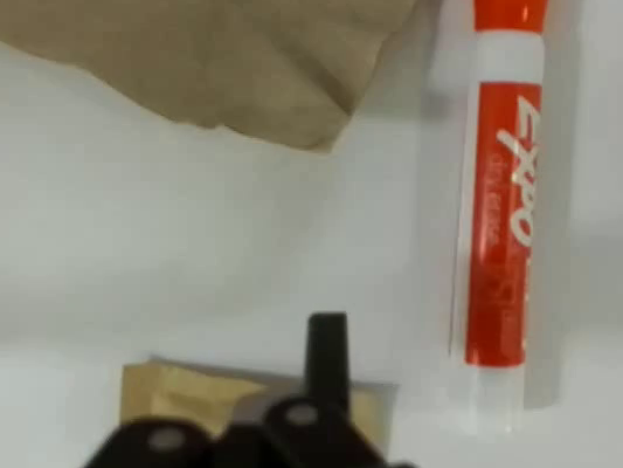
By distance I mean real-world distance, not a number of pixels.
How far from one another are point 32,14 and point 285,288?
0.08m

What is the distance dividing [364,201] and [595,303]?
0.203 feet

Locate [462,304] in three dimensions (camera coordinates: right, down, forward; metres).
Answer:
(0.036, 0.017, 0.202)

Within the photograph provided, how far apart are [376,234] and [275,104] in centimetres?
4.2

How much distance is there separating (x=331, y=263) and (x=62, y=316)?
6.6 centimetres

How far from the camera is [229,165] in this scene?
0.667 ft

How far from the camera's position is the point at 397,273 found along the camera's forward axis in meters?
0.21

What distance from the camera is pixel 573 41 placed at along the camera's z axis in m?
0.20

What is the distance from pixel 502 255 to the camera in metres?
0.19

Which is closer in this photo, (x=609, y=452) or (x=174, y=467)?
(x=174, y=467)

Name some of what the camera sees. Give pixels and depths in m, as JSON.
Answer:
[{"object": "whole marker", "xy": [503, 197], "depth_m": 0.192}]

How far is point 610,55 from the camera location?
0.655 ft

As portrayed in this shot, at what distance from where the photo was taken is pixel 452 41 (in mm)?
199

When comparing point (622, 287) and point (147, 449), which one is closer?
point (147, 449)

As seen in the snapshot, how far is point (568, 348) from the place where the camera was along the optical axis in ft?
0.68

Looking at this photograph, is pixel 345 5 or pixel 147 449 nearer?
pixel 147 449

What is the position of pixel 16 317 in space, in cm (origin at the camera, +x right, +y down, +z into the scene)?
(-7.1, 2.0, 20.9)

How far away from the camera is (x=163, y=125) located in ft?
0.66
